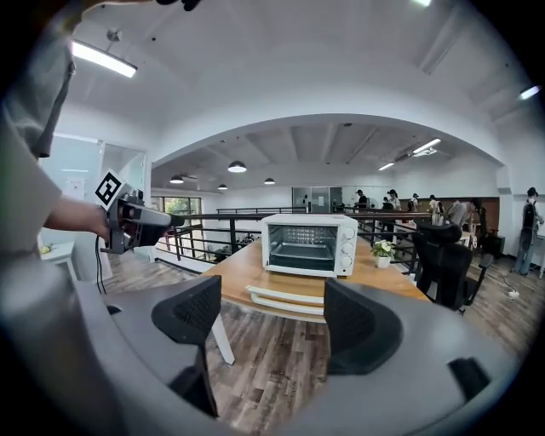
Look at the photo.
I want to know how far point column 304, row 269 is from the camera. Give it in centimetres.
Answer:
The camera is 57.2 cm from point column 304, row 269.
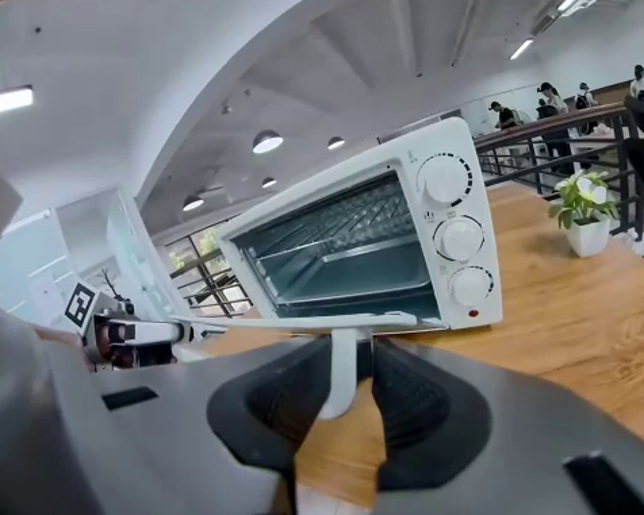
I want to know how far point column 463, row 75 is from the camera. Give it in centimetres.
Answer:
The camera is 318.2 cm from point column 463, row 75.
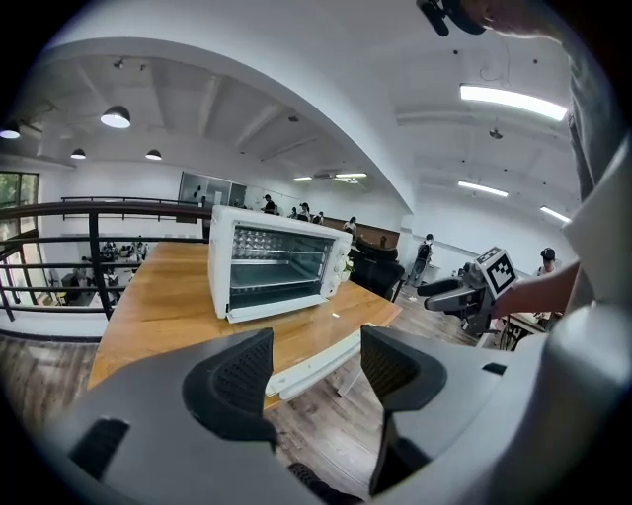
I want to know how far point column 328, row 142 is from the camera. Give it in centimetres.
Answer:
The camera is 348.3 cm from point column 328, row 142.
